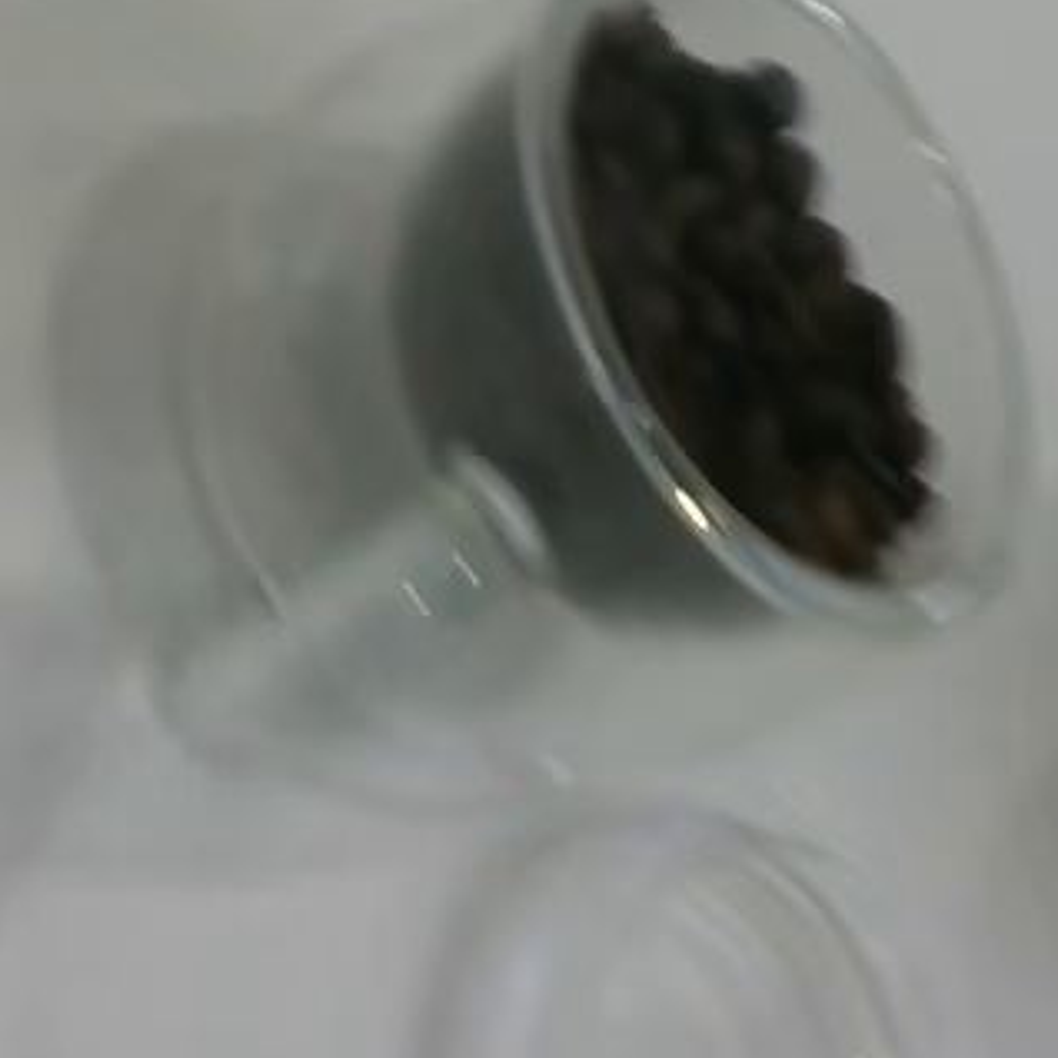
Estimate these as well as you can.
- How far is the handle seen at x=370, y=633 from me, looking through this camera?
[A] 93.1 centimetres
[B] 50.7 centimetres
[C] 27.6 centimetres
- C
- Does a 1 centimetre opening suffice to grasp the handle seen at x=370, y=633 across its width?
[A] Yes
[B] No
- B
